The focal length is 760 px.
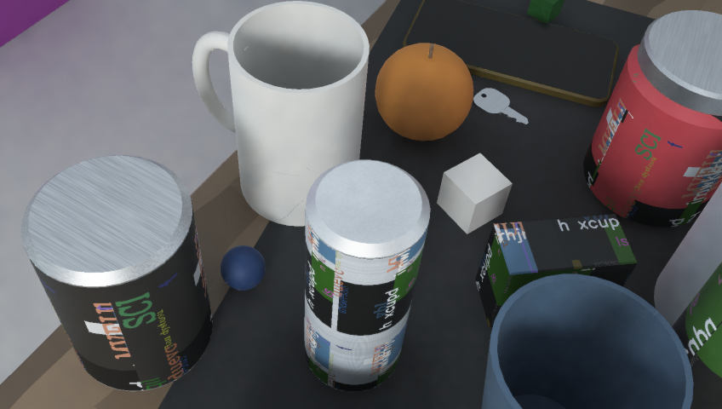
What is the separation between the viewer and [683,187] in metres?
0.454

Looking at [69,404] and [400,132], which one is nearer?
[69,404]

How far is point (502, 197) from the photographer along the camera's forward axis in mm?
473

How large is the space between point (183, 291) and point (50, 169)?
4.372ft

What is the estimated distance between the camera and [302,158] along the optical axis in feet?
1.398

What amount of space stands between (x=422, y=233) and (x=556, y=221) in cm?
13.1

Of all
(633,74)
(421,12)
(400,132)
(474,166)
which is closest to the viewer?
(633,74)

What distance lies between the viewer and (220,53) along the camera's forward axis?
1.815 metres

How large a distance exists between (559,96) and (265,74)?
22.7 cm

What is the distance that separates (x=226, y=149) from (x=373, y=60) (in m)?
1.089

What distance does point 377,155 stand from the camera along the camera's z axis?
516 mm

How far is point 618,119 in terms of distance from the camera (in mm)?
456

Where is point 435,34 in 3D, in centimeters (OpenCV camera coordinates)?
(5.8, -13.2, 58.8)

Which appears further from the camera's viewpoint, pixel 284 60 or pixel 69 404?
pixel 284 60

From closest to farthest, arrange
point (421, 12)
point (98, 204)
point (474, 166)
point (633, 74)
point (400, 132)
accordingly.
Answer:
point (98, 204), point (633, 74), point (474, 166), point (400, 132), point (421, 12)

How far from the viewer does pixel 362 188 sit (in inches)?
12.70

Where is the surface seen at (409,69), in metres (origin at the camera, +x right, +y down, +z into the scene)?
(0.031, -0.086, 0.486)

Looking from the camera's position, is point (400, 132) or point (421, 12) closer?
point (400, 132)

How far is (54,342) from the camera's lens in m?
0.416

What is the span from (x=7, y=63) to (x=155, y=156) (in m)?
0.466

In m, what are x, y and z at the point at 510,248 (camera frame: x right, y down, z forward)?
(0.080, 0.023, 0.404)

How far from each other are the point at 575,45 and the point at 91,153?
48.93 inches

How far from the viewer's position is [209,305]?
40.7 cm
